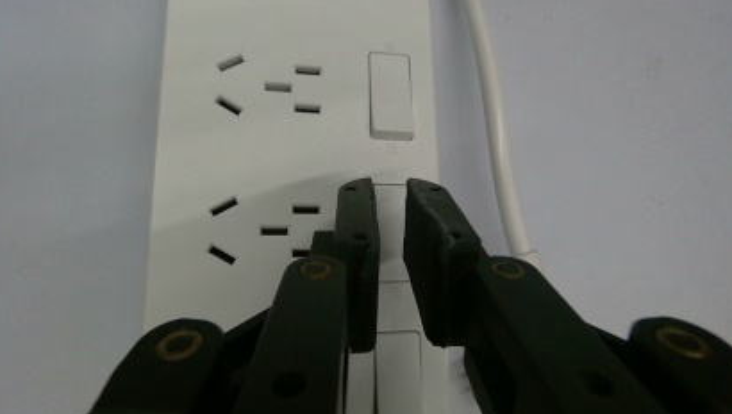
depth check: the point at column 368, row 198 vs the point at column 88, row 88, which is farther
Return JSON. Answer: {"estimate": "point at column 88, row 88"}
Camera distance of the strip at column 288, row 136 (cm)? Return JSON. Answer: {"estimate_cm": 11.6}
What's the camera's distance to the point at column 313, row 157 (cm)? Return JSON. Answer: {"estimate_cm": 11.7}
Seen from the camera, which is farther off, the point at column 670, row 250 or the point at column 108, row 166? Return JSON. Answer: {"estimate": "point at column 670, row 250"}
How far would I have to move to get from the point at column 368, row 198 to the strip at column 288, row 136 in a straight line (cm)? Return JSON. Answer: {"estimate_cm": 4.0}
